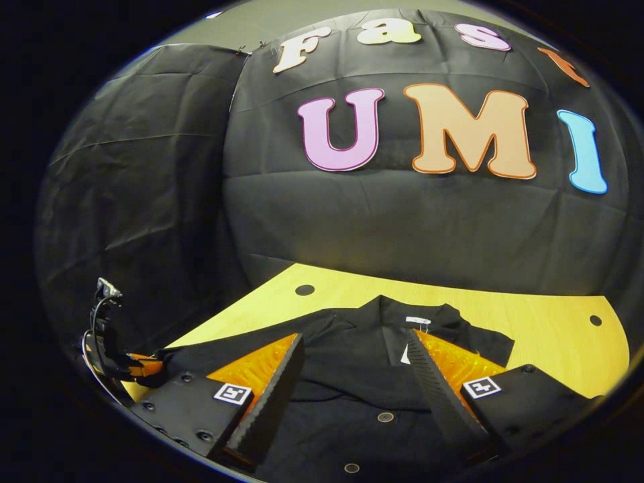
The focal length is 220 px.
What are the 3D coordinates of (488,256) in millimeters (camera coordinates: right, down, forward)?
(464, 36, 492)

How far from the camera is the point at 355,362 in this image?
1.065 feet

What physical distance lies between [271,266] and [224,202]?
0.440m

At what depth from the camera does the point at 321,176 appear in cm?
71.5

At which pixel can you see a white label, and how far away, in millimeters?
[418,320], 402 millimeters

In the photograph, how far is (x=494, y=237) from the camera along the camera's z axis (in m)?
0.471

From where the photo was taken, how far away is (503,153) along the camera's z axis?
1.282 ft

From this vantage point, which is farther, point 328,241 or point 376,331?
point 328,241

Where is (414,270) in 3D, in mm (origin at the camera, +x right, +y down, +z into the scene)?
(284, 95, 630)

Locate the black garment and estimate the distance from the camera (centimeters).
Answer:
(354, 376), 28.8 centimeters

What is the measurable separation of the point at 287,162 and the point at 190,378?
0.811 meters

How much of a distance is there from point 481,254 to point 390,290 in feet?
0.958

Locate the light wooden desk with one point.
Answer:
(528,322)

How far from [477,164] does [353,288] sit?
0.527m

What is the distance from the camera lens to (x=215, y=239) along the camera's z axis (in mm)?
986

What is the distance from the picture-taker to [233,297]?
1088 millimetres

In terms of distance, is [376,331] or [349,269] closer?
[376,331]

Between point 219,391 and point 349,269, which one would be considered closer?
point 219,391

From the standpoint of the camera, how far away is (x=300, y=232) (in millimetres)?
825

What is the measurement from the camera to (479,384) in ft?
0.175
